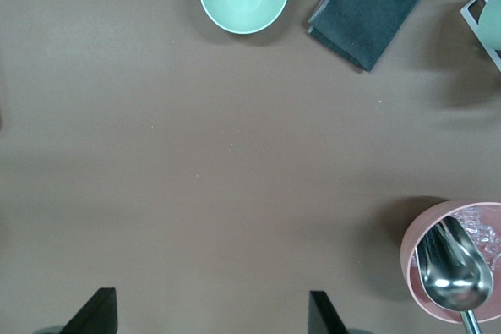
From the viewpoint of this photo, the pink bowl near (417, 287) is 49.3 centimetres away.
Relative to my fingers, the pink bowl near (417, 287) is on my right.
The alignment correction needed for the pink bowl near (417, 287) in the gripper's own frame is 28.9 centimetres to the right and 14.2 centimetres down.
